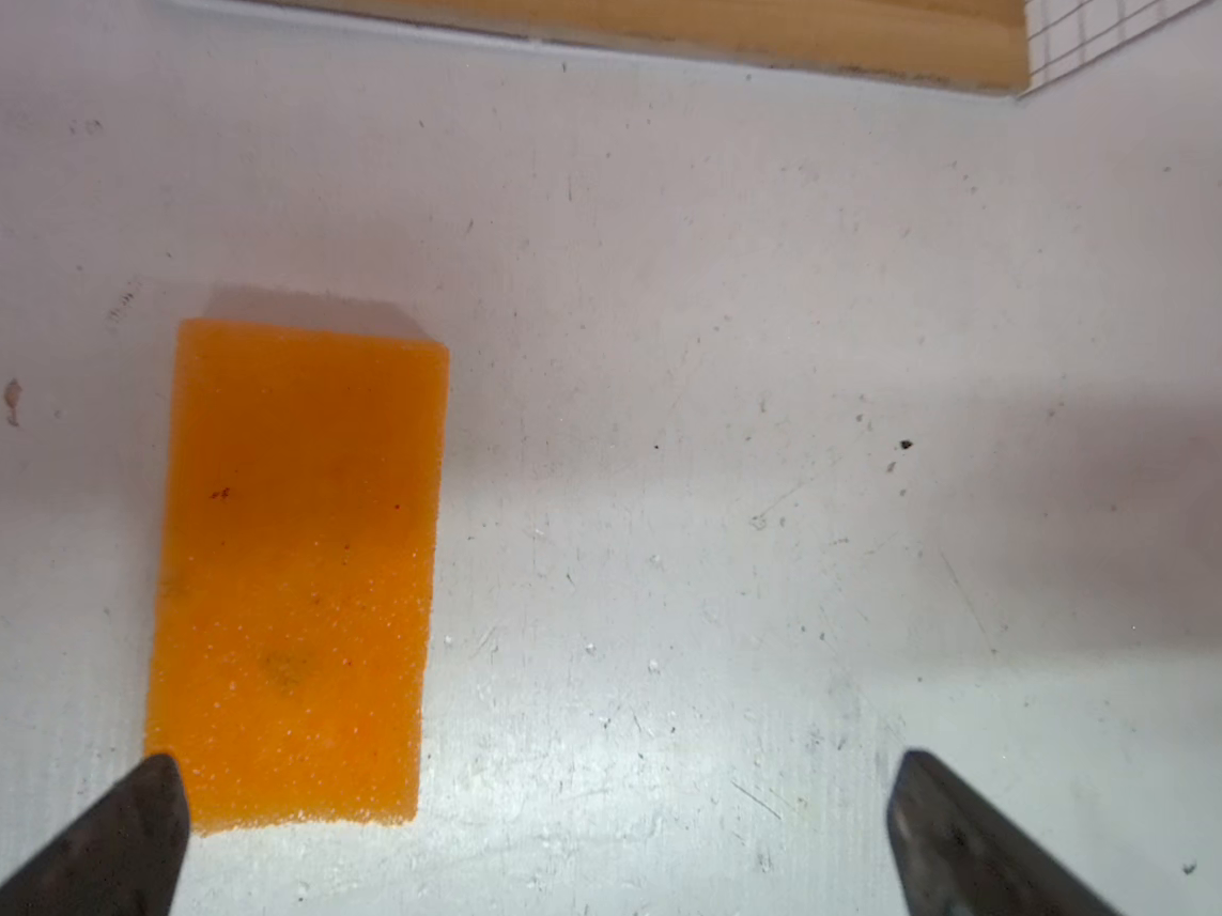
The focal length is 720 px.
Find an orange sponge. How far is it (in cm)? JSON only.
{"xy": [290, 653], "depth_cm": 18.2}
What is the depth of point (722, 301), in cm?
23.8
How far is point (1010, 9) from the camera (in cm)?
26.0
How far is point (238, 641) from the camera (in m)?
0.179
